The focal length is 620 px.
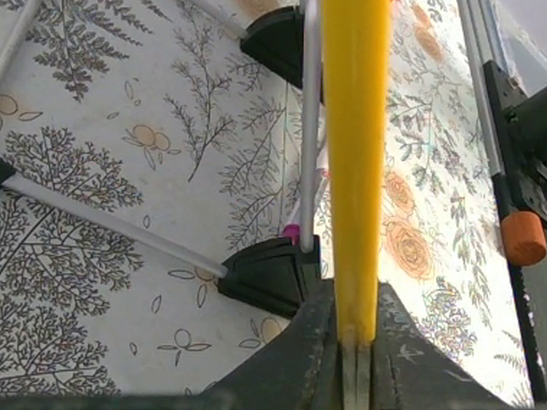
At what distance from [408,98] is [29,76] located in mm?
285

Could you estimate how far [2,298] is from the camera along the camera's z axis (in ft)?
0.63

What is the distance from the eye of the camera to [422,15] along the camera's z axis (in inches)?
22.39

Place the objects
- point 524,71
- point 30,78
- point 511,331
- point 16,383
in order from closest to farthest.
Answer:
1. point 16,383
2. point 30,78
3. point 511,331
4. point 524,71

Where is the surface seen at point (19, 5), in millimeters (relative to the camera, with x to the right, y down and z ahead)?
(-96, -77, 255)

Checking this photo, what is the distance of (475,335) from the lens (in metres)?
0.35

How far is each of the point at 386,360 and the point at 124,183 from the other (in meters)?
0.17

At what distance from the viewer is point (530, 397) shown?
0.35 meters

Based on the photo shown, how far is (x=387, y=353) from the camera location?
0.309 feet

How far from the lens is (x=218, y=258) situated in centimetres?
25.2

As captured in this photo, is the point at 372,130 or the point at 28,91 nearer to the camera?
the point at 372,130

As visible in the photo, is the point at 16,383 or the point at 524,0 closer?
the point at 16,383

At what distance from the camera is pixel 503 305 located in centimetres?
38.8

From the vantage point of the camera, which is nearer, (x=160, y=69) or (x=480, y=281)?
(x=160, y=69)

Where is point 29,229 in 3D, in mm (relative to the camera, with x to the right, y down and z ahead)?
(-76, 8, 208)

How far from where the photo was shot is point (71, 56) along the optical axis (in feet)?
0.85

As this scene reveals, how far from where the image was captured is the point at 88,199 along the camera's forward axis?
228mm

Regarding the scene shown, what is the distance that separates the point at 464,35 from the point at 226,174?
43.8 centimetres

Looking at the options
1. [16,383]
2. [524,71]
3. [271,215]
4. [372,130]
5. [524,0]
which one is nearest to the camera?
[372,130]

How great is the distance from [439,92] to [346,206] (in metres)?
0.45

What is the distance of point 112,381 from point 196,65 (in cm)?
16.3

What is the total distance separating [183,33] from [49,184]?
12.3 cm

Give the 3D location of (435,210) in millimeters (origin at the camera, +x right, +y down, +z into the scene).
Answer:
(106, 4, 394)
